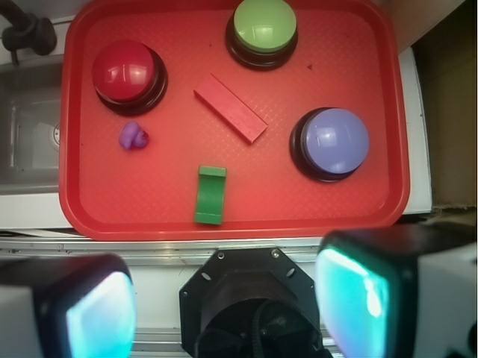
Teleop here, how wide is the block near (210, 195) so I can set the jaws (millimeters)? Return JSON.
Answer:
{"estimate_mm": 30}
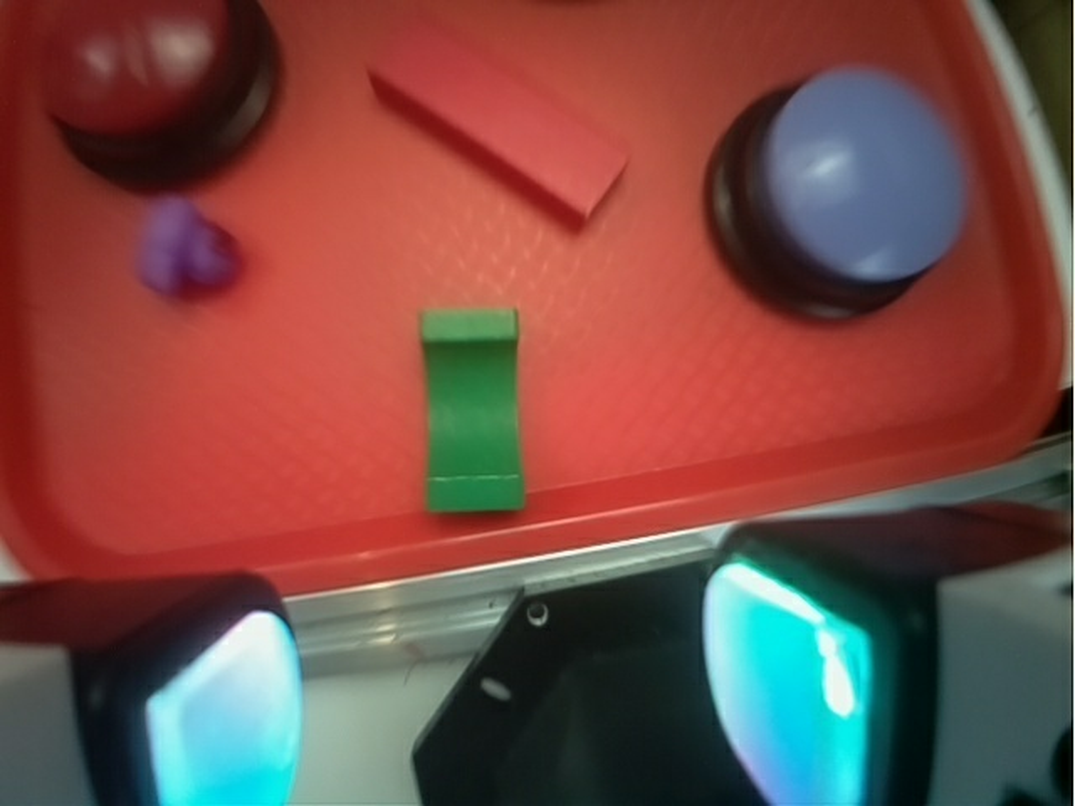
Teleop here, how wide is the green arch block near (472, 412) so I can set the jaws (millimeters)? Return JSON.
Answer:
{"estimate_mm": 29}
